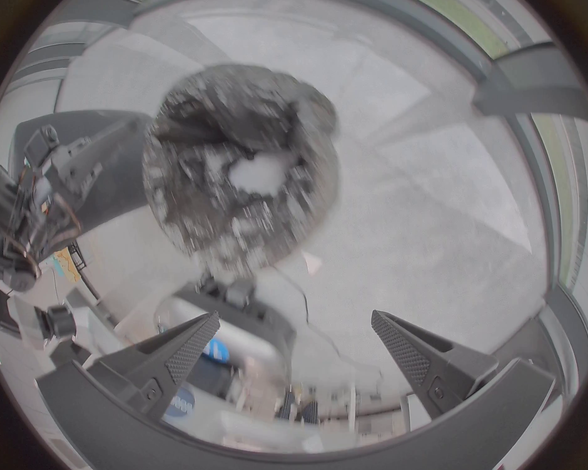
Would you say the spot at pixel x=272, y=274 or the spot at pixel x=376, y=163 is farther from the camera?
The more distant is the spot at pixel x=272, y=274.
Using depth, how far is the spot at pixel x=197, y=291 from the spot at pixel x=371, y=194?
It's about 49.9 cm.
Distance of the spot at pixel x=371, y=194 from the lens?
Somewhere near 34.1 cm.
